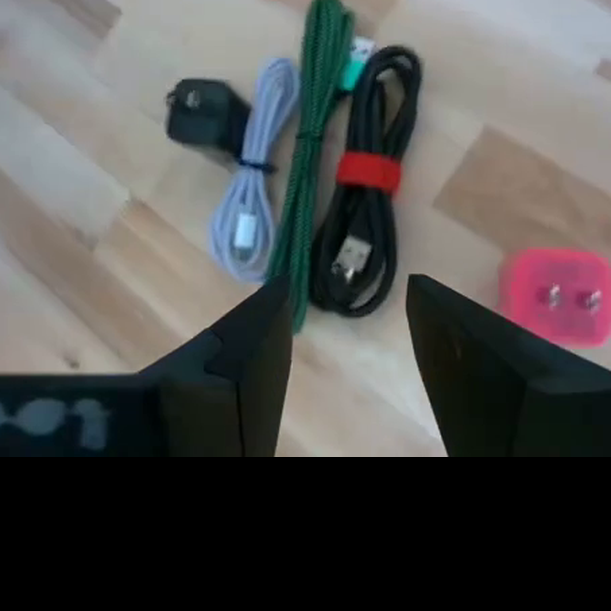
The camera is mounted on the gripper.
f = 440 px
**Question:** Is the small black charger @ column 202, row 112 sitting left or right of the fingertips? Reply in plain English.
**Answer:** To center on the small black charger @ column 202, row 112, the arm must translate left.

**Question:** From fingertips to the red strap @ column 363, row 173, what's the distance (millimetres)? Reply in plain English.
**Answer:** Distance from the fingertips to the red strap @ column 363, row 173: 93 millimeters.

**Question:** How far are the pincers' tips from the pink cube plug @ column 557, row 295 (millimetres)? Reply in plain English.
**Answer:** The pink cube plug @ column 557, row 295 lies roughly 89 millimeters from the fingertips.

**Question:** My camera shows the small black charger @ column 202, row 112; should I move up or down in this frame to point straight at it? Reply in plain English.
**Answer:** In the wrist camera image, pointing straight at the small black charger @ column 202, row 112 requires the gripper to move up.

